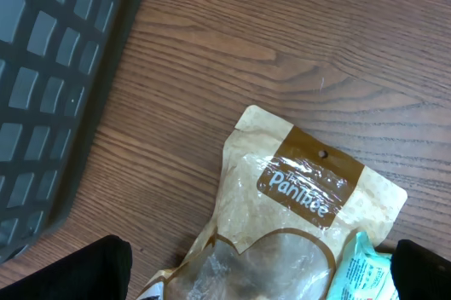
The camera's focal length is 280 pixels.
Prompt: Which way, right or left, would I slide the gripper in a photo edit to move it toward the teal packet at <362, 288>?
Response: right

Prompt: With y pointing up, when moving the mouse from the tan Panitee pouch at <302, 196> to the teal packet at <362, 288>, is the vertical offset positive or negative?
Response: negative

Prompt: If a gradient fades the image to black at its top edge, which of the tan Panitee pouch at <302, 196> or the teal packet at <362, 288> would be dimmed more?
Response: the tan Panitee pouch

